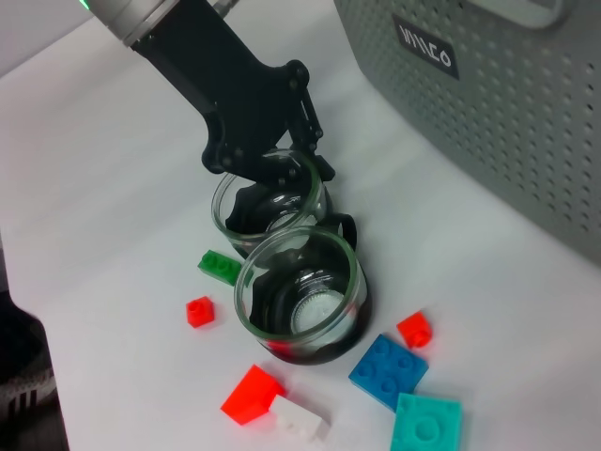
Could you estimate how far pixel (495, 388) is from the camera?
Approx. 11.6 inches
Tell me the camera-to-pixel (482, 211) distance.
Approx. 14.1 inches
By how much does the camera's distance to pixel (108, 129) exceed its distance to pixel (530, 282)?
Approx. 9.8 inches
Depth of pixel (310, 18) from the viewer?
Approx. 21.6 inches
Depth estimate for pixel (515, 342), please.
Approx. 12.0 inches
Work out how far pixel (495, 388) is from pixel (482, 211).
Approx. 4.4 inches
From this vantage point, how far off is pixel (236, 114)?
Approx. 12.9 inches
